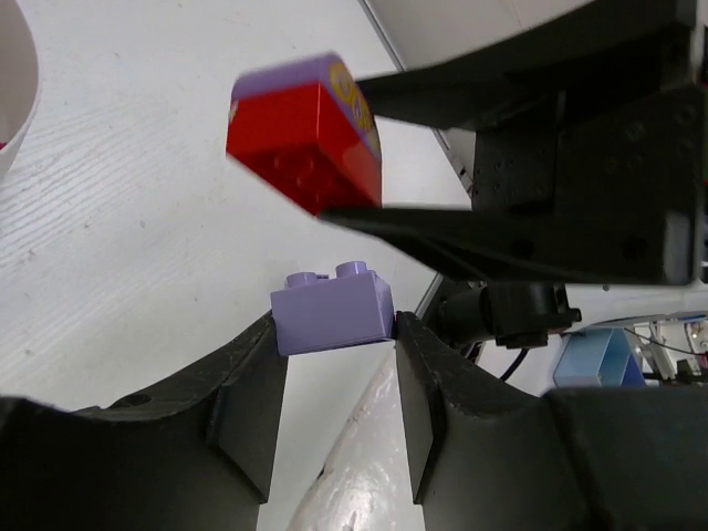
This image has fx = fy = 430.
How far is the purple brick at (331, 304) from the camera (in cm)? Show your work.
Real size ≈ 2.0 cm
Edges: (328, 279), (338, 347)
Apparent size = √((338 - 328)² + (347 - 279)²) = 69 px
Distance = focal length × real size / apparent size = 430 × 2.0 / 69 = 12.5 cm
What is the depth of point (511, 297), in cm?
43.1
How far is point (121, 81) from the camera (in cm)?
31.4
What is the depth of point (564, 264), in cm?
13.7
